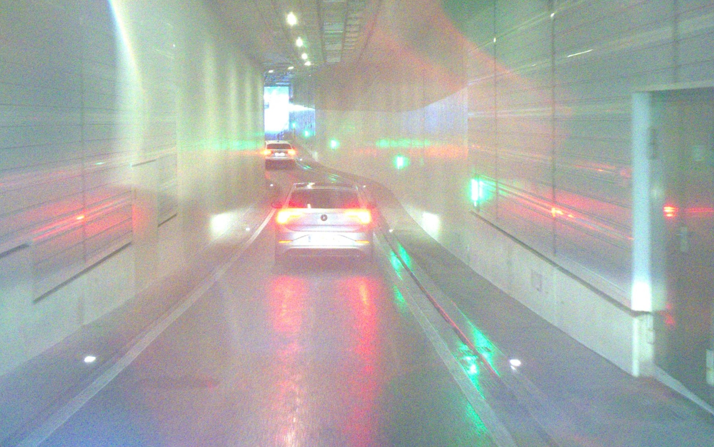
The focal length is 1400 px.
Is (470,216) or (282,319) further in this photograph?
(470,216)

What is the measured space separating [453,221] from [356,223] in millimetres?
6387

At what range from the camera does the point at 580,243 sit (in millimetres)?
13547

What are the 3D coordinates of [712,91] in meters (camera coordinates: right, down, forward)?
(2.20, -0.81, 8.67)

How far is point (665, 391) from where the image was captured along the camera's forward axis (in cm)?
1044

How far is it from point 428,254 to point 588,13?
1468cm

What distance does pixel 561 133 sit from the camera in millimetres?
14560

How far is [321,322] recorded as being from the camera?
2293cm

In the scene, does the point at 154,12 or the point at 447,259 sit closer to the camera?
the point at 154,12

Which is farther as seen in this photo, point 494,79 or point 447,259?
point 447,259

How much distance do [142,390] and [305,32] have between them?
23792 mm

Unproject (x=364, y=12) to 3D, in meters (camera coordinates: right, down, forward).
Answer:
(0.14, -4.09, 27.30)

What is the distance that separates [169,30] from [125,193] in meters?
5.40

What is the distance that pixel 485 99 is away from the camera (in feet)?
71.8

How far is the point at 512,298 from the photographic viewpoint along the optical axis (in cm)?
1832

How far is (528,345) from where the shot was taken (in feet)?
44.1

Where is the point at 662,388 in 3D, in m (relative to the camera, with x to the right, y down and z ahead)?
(2.29, 1.23, 10.51)

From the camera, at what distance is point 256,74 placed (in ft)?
137

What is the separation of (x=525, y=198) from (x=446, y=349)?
182 inches

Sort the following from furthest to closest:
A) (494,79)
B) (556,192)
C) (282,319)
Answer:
(282,319) > (494,79) > (556,192)

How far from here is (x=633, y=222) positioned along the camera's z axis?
36.1 feet

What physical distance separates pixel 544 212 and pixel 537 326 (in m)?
1.52

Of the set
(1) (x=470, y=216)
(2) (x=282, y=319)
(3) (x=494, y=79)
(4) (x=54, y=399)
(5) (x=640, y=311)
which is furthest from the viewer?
(1) (x=470, y=216)
